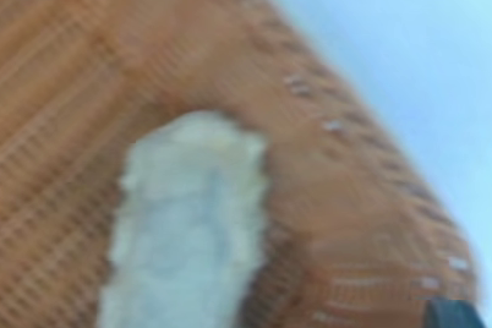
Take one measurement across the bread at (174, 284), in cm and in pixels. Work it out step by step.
Actual span ≈ 5.7 cm
Opposite edges: (110, 276), (245, 293)
Span in the image = √((245 - 110)² + (293 - 276)²) = 136 px
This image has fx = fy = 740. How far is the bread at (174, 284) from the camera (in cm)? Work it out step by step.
Distance from the camera = focal length × actual span / span in the image = 740 × 5.7 / 136 = 31.0 cm
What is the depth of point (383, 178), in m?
0.309
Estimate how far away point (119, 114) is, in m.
0.346
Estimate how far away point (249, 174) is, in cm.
31.5
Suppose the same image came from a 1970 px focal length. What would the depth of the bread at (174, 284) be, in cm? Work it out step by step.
Distance from the camera = focal length × actual span / span in the image = 1970 × 5.7 / 136 = 82.6 cm
